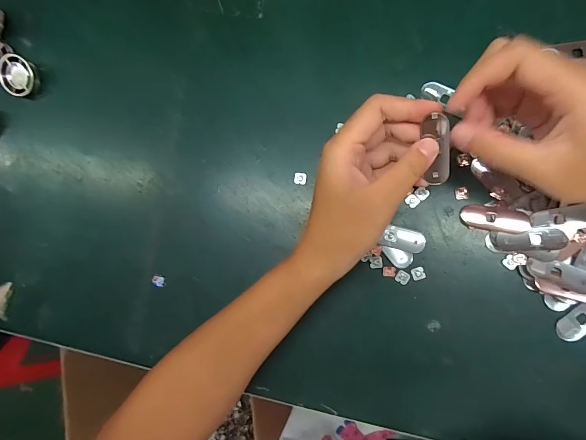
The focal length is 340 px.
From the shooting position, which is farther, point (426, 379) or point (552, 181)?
point (426, 379)

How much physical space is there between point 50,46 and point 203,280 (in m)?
0.29

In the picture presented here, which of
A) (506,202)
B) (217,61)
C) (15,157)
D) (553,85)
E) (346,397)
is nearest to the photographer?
(553,85)

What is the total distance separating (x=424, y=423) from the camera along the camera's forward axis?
0.892ft

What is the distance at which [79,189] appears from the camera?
36.1 centimetres

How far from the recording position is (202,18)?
34.1cm

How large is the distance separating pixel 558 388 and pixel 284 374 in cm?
21.8

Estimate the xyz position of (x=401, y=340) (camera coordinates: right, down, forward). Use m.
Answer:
(0.092, 0.101, 0.279)

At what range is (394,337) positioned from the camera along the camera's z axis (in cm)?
28.1

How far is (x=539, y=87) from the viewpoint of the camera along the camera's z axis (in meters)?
0.17

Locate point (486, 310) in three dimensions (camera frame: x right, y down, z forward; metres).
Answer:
(0.157, 0.073, 0.263)

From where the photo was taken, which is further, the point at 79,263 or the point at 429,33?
the point at 79,263

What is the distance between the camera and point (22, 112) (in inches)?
15.51

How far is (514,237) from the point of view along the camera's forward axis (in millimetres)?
257

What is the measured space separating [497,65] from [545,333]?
0.21 meters

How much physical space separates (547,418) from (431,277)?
5.29 inches

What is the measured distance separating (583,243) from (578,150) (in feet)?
0.36

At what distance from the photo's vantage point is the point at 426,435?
27.1 centimetres

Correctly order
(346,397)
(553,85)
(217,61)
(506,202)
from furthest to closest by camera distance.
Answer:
(217,61)
(346,397)
(506,202)
(553,85)

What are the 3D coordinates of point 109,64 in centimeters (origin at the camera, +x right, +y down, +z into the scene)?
(-17.7, -15.1, 35.5)

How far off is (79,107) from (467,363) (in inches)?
17.24

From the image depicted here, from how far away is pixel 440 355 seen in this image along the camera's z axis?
0.888 feet
